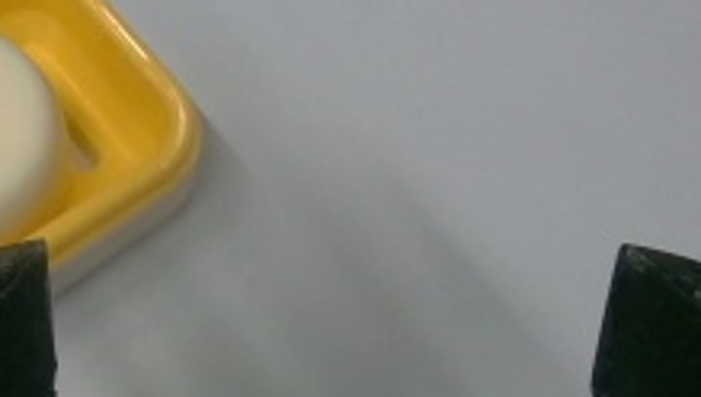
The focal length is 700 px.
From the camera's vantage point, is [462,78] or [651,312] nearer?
[651,312]

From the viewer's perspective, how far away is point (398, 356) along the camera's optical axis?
0.217m

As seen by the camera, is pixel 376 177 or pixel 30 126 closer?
pixel 30 126

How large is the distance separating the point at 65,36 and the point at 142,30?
3.5 centimetres

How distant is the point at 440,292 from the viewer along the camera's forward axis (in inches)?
9.02

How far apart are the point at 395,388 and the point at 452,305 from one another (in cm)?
3.4

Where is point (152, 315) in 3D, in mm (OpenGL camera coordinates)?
(-60, -35, -202)

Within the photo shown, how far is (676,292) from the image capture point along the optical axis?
8.3cm

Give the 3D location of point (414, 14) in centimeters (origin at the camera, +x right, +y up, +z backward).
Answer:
(2.3, 6.9, -27.5)

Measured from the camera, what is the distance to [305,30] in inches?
10.22

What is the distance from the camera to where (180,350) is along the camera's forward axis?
200 mm

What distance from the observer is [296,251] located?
0.223 m

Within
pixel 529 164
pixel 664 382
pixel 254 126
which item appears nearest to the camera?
pixel 664 382

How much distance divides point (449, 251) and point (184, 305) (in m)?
0.089

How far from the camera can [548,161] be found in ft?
0.856

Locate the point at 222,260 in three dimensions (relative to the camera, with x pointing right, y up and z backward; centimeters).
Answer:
(-4.0, -2.0, -21.5)

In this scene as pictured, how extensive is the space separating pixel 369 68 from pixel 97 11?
100 millimetres

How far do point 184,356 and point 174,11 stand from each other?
0.125 m

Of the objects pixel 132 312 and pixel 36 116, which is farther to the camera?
pixel 132 312

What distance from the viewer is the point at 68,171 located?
0.179m

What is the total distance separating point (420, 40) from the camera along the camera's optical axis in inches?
10.64

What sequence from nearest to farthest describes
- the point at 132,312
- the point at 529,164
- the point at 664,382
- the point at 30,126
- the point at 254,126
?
the point at 664,382
the point at 30,126
the point at 132,312
the point at 254,126
the point at 529,164
